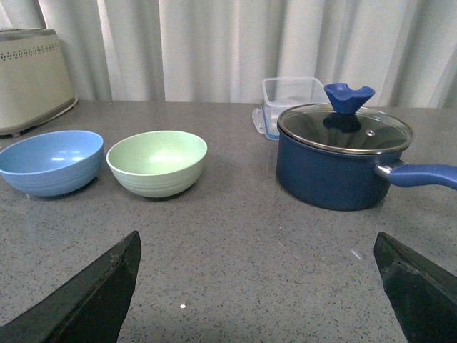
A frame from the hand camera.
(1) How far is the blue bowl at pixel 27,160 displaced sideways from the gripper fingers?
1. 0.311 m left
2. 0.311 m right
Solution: 1. 0.311 m left
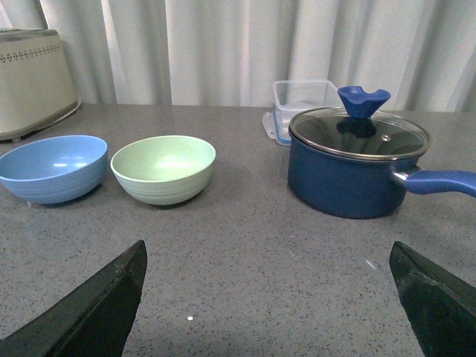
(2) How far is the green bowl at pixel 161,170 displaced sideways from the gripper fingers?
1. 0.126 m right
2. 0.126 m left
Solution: 2. 0.126 m left
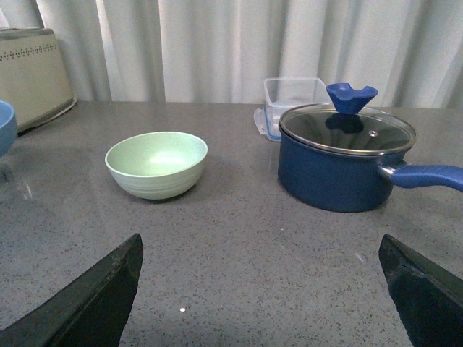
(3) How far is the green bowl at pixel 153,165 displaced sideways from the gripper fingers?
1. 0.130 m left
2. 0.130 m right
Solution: 1. 0.130 m left
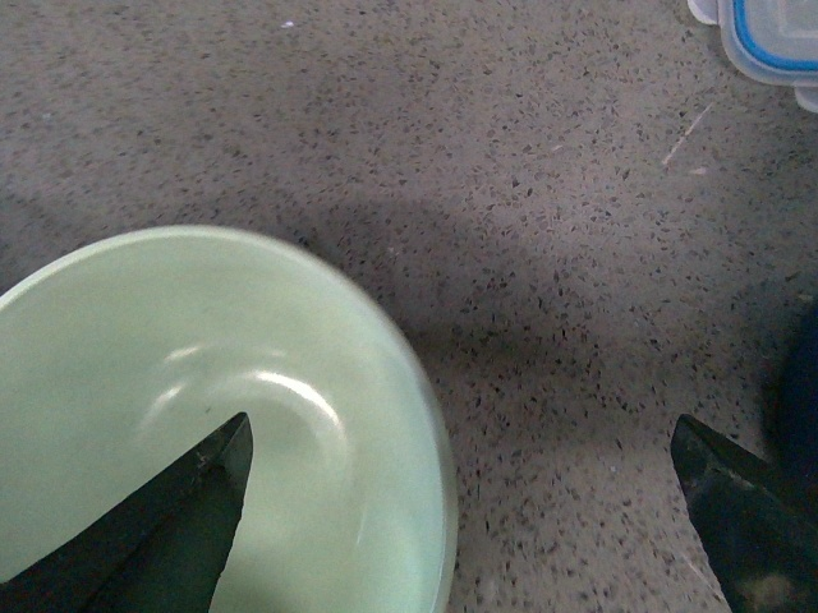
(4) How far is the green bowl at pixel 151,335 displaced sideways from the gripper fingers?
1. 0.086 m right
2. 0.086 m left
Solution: 2. 0.086 m left
